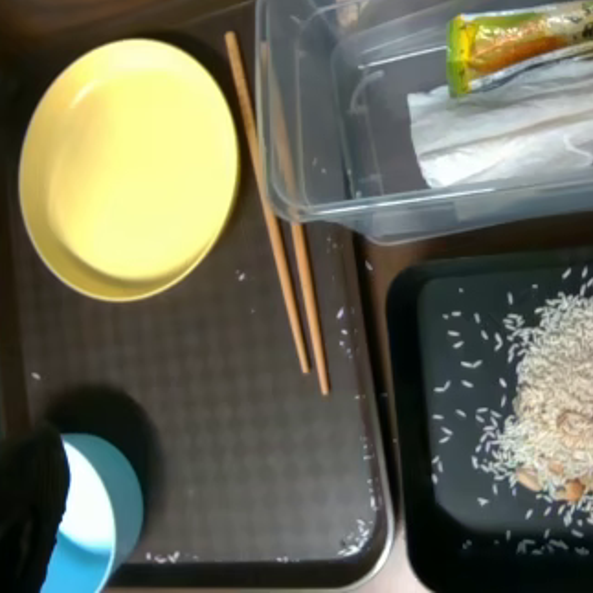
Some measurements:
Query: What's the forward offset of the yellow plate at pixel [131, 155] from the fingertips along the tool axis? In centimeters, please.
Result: 35.9
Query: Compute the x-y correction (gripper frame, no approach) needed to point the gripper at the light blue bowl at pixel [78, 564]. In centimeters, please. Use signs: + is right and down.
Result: -19.9, 30.5
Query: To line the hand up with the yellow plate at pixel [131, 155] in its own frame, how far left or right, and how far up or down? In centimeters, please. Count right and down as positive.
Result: -16.6, 4.1
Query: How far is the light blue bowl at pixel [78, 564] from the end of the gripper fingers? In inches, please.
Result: 16.8
